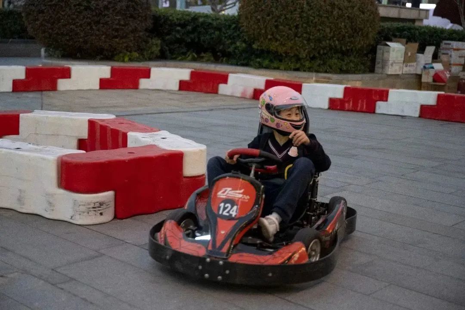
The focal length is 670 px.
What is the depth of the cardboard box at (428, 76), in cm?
1350.0
